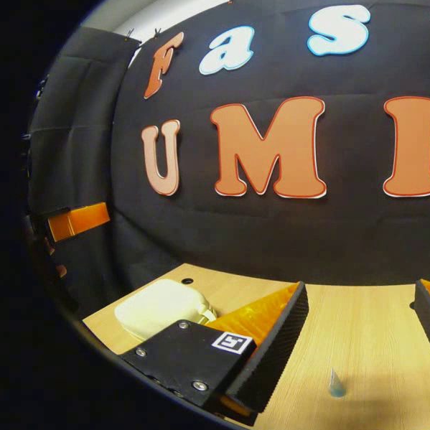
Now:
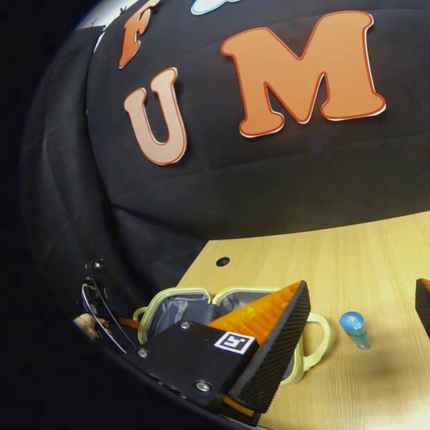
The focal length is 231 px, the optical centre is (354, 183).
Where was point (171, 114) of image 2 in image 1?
[171, 157]
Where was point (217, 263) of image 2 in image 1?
[183, 281]
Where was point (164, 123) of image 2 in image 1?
[166, 163]
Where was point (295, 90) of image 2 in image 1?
[256, 166]
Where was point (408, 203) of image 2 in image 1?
[346, 276]
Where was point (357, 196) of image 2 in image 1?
[299, 261]
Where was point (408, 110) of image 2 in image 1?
[348, 196]
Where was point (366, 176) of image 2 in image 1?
[307, 246]
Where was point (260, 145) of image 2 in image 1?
[229, 202]
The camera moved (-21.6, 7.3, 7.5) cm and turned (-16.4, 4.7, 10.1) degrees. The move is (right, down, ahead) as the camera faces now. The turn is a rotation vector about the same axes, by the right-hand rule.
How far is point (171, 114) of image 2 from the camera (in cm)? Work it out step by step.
In image 1: (171, 157)
Lens distortion: too large to triangulate
Depth by eye ≈ 47.5 cm
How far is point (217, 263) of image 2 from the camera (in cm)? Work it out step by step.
In image 1: (183, 281)
Lens distortion: too large to triangulate
Depth by eye ≈ 64.1 cm
